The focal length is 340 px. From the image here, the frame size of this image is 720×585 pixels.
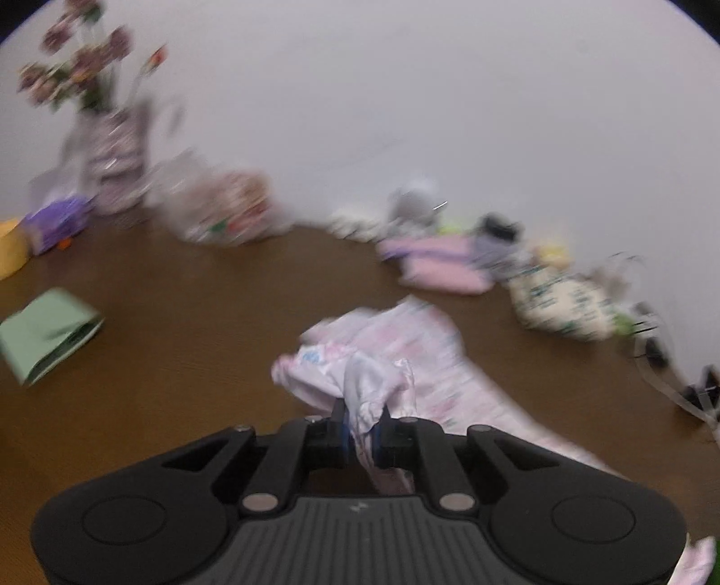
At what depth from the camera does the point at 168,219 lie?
477mm

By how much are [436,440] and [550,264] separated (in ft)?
1.390

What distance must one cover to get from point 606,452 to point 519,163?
500 millimetres

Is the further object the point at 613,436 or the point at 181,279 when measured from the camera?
the point at 181,279

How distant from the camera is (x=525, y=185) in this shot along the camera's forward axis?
1.710 ft

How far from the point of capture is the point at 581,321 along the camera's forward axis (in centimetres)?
36.5

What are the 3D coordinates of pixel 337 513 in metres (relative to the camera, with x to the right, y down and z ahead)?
(-0.004, 0.035, 0.057)

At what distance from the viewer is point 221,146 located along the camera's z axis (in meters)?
0.561

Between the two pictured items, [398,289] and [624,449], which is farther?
[398,289]

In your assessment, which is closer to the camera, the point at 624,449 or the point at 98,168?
the point at 624,449

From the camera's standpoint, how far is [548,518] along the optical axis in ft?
0.161

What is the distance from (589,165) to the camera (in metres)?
0.469

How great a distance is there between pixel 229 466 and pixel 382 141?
1.921ft

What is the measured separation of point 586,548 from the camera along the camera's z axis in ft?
0.128

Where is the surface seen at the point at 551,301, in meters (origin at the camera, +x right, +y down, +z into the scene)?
(0.243, -0.033, 0.378)

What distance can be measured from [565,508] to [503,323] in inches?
13.49

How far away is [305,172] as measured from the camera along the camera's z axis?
575 millimetres

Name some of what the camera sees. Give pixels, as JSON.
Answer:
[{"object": "floral garment", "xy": [383, 360]}]
